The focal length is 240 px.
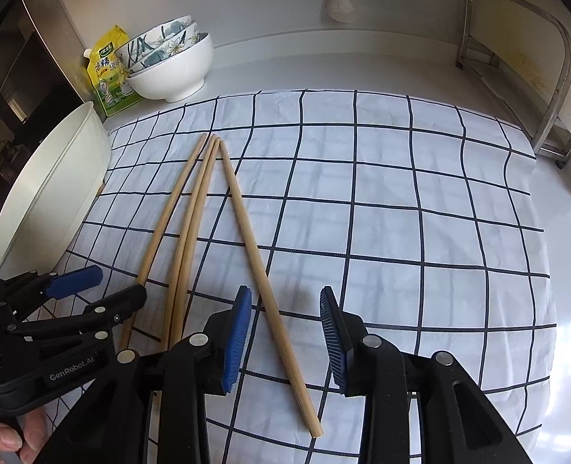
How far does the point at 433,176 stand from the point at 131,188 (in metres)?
0.279

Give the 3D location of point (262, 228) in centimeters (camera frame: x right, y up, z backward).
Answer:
(-1.5, 0.2, -16.3)

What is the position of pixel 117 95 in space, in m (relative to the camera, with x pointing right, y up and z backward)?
(-0.323, 0.266, -0.332)

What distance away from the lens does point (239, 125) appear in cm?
21.7

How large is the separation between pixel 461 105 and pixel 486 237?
0.183m

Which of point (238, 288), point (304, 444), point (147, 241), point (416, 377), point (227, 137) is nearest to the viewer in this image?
point (416, 377)

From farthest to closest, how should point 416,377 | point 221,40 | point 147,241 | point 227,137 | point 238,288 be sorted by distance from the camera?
point 221,40
point 227,137
point 147,241
point 238,288
point 416,377

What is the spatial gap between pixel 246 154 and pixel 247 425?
0.202m

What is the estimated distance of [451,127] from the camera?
15.1 cm

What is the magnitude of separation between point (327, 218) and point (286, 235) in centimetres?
2.9

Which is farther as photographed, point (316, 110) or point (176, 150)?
point (176, 150)

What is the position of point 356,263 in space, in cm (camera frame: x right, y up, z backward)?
(4.2, -1.8, -13.9)

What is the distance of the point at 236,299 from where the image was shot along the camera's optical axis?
0.106 meters

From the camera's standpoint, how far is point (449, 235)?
13.4 cm

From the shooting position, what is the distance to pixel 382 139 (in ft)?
0.587

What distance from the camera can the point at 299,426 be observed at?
3.95 inches

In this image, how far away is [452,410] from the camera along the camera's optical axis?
4.0cm

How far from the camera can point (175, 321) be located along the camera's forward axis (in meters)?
0.137

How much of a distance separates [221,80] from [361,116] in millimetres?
242

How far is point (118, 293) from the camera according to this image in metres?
0.129

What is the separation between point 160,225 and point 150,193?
0.161 feet

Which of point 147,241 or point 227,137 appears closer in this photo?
point 147,241
